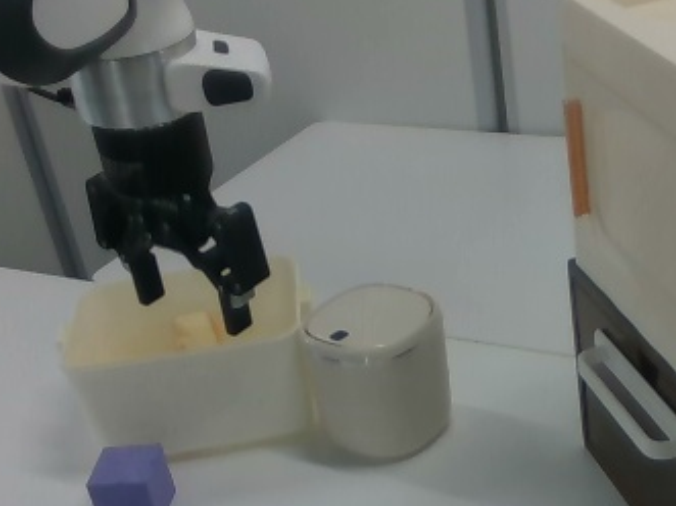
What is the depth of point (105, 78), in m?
0.786
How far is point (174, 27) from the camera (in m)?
0.791
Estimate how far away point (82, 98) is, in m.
0.806
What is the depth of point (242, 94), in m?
0.820
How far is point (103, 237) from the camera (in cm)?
93.6
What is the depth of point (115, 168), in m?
0.837
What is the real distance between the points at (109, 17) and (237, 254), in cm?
18.8
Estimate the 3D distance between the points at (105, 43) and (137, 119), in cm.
7.0
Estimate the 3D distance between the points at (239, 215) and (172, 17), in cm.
13.7
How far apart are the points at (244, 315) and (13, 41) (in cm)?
27.2
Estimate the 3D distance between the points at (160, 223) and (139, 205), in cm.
2.9
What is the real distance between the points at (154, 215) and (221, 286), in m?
0.070
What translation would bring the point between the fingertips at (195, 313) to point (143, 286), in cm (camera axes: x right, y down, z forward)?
-4.1, -2.1, 0.7
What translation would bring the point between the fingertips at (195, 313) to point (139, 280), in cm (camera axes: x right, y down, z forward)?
-4.2, -2.5, 0.2
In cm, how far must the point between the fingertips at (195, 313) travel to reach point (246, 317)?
5.6
